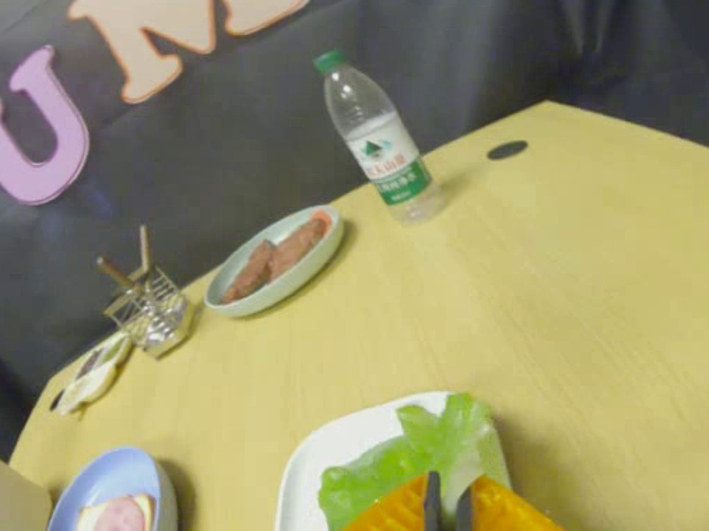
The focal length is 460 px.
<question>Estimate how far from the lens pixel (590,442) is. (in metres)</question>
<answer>0.178 metres.</answer>
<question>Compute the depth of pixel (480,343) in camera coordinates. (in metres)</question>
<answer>0.287 metres.</answer>
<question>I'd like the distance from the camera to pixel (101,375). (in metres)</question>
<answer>0.642 metres.</answer>
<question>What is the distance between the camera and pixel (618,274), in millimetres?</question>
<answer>262 millimetres.</answer>
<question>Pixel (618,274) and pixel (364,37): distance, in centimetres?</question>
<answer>68.5 centimetres.</answer>
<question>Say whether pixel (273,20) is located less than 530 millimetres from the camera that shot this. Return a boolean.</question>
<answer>False</answer>
